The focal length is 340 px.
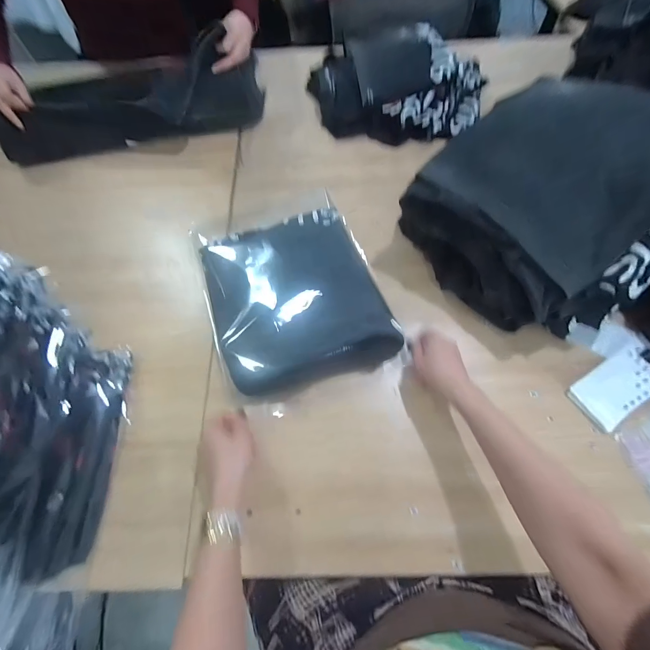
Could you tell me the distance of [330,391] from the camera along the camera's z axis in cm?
52.3

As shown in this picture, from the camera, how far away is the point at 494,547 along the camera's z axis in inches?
17.23

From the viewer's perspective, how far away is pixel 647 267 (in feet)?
1.545

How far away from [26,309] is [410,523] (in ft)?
1.885

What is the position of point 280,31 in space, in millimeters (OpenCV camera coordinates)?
(-201, -1321, 1530)

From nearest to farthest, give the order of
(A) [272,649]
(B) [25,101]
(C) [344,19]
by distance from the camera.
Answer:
(A) [272,649]
(B) [25,101]
(C) [344,19]

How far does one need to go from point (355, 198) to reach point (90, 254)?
528 millimetres

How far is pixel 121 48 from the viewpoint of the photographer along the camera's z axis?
87.9 cm

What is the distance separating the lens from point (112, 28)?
836mm

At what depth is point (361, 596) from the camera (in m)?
0.424

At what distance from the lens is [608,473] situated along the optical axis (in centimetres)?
47.4

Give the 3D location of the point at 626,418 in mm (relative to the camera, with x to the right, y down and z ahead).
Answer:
(425, 132, 492)

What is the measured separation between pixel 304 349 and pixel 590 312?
431 mm

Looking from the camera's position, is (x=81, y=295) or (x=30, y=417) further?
(x=81, y=295)

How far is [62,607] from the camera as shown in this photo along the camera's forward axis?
43.2 centimetres

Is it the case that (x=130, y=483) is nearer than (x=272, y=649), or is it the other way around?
(x=272, y=649)

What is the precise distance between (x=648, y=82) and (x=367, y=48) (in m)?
0.548

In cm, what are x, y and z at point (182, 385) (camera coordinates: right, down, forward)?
(-22.8, 9.7, 55.2)

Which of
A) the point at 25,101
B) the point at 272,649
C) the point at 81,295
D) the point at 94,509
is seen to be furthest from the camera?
the point at 25,101

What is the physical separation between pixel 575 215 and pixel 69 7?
120.8 cm

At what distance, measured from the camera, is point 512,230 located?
18.10 inches

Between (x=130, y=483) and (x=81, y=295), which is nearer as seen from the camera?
(x=130, y=483)

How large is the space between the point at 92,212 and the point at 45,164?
18.8 cm
